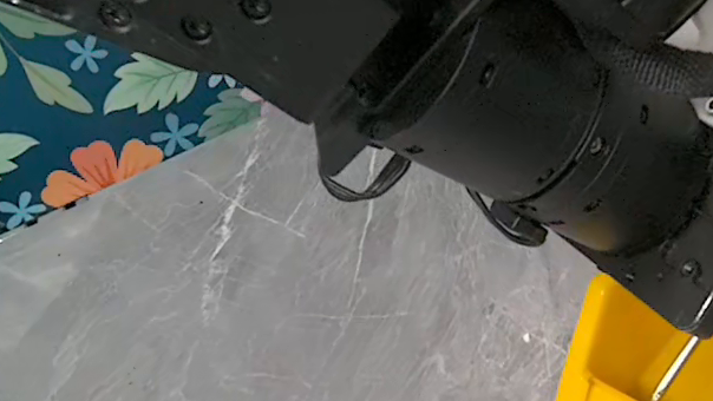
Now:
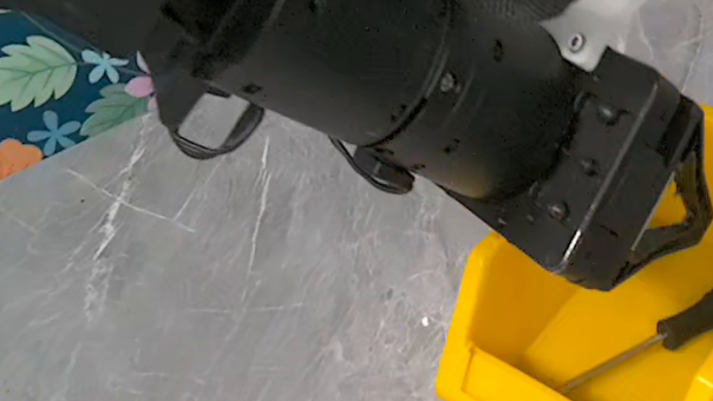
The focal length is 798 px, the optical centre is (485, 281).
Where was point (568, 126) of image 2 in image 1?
moved
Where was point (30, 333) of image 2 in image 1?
[150, 329]
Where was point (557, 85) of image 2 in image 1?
moved
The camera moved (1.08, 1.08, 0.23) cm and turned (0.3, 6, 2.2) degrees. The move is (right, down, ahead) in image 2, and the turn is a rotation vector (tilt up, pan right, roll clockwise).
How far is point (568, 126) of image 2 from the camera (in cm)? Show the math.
In image 1: it moved, so can't triangulate
Depth by eye ≈ 25.1 cm
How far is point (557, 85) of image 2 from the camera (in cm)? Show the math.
In image 1: it moved, so can't triangulate
Depth by eye ≈ 24.6 cm
